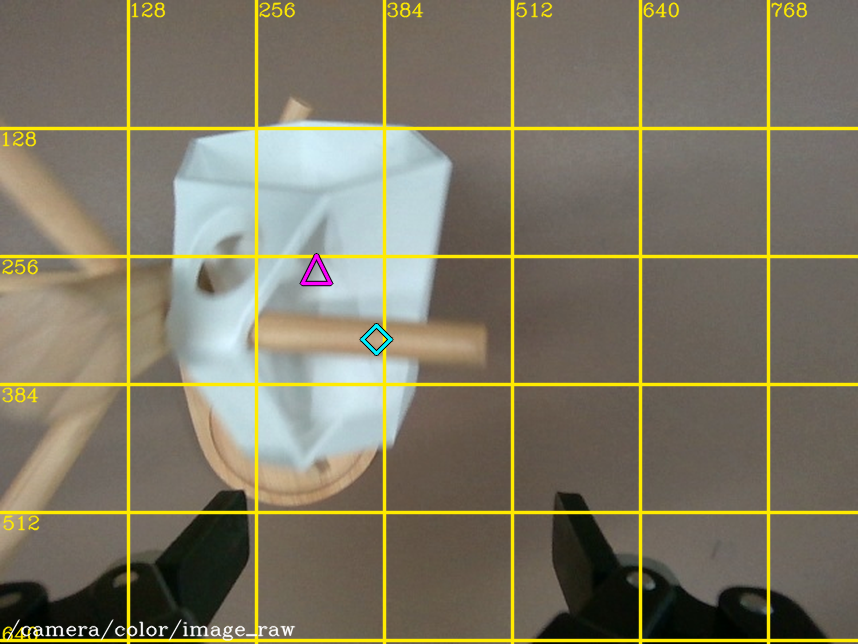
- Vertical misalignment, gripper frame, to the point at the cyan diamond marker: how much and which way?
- About 6.3 centimetres up.
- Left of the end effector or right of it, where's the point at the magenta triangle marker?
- The answer is left.
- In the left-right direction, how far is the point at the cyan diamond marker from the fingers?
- My estimate is 0.3 centimetres left.
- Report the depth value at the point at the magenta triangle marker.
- Roughly 13.2 centimetres.
